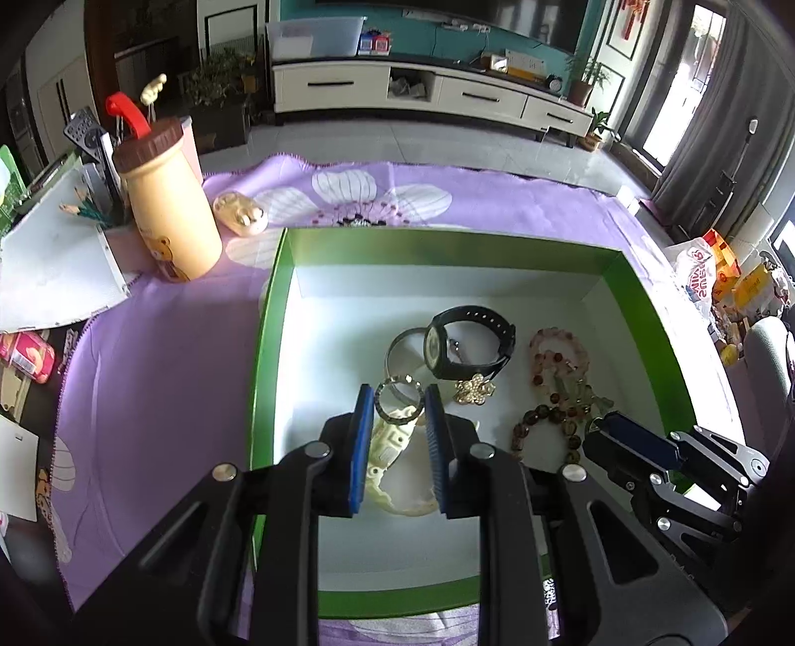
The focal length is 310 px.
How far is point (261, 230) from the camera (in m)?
0.27
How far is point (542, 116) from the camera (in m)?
1.48
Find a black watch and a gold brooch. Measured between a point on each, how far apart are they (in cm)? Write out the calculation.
Black watch: pixel (472, 343), depth ≈ 22.8 cm
Gold brooch: pixel (475, 390), depth ≈ 19.1 cm
Offset in the image plane ≈ 2.8 cm
Depth offset = 22.8 − 19.1 = 3.7 cm
Distance = √(offset in the image plane² + depth offset²) = √(2.8² + 3.7²) = 4.6 cm
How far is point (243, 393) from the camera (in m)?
0.18
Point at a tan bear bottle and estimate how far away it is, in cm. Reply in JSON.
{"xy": [169, 209], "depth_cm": 17.6}
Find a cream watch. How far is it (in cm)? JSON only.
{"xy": [393, 443], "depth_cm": 14.3}
